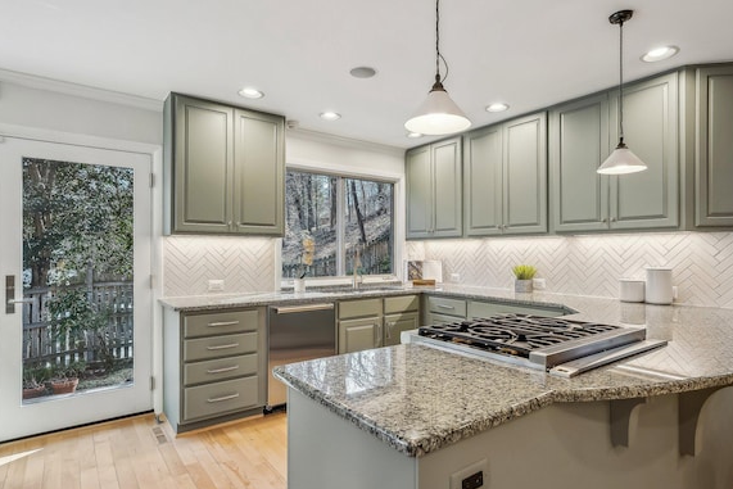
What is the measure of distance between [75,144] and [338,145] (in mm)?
2230

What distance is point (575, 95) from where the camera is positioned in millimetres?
3138

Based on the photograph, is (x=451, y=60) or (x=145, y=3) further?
(x=451, y=60)

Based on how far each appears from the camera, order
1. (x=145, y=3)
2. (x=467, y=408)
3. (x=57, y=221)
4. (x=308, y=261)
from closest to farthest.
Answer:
1. (x=467, y=408)
2. (x=145, y=3)
3. (x=57, y=221)
4. (x=308, y=261)

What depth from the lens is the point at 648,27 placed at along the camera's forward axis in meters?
2.16

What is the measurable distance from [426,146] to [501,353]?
355 cm

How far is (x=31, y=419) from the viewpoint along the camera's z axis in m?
2.93

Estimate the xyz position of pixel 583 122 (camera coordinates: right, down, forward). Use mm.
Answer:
(1662, -931, 3138)

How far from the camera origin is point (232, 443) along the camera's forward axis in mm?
2812

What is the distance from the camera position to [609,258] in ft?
10.6

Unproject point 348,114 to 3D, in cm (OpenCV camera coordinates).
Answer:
(-15, -113, 367)

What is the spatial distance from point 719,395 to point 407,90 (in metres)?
2.56

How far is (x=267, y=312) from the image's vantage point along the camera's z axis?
3274mm

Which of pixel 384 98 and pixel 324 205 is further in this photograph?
pixel 324 205

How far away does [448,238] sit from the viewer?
14.0 ft

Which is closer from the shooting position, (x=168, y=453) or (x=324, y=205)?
(x=168, y=453)

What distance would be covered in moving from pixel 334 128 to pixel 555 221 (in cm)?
220

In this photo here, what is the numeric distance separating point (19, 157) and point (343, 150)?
8.55ft

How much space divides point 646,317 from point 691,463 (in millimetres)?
829

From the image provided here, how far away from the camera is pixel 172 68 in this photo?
9.10 ft

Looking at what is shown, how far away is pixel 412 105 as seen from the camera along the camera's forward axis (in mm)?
3412

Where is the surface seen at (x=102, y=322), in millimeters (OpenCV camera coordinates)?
(-1976, 589, 3192)

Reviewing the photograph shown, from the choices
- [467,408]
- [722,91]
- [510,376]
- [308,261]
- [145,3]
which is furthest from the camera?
[308,261]
